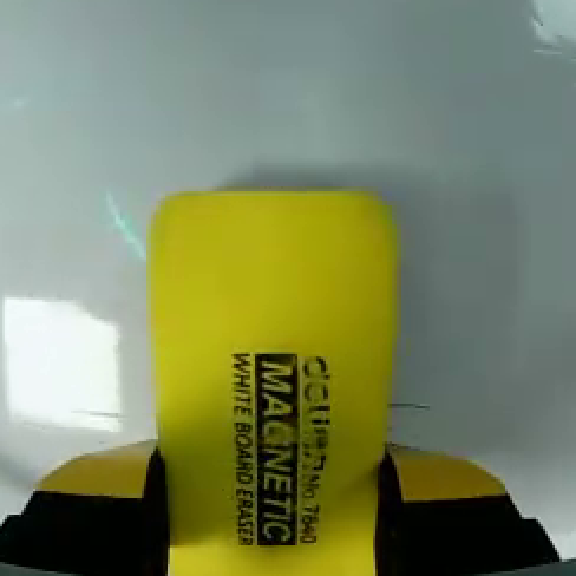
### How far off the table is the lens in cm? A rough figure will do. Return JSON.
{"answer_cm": 12}

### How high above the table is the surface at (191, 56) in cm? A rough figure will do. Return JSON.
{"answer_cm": 0}

